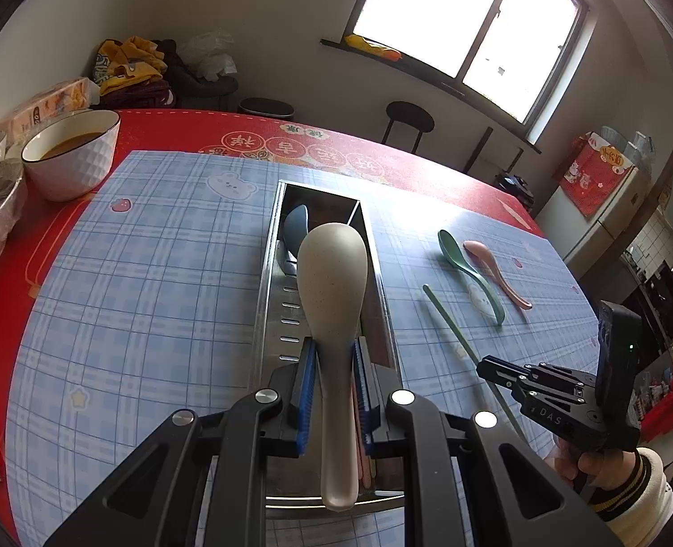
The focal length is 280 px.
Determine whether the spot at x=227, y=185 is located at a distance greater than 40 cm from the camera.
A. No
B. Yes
A.
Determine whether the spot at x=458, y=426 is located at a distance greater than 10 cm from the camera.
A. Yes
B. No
B.
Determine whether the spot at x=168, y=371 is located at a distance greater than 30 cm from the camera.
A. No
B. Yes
A.
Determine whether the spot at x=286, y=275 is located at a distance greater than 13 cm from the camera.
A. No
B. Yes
B.
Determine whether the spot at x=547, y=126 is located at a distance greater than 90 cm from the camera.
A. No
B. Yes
B.
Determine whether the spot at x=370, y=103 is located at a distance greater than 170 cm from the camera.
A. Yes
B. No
B.
